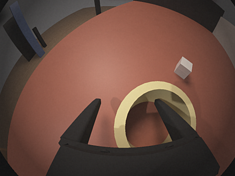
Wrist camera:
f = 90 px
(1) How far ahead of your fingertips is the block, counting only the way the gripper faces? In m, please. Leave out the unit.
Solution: 0.045
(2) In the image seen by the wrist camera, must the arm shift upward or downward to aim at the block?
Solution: up
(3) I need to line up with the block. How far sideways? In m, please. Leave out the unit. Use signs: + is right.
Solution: +0.112
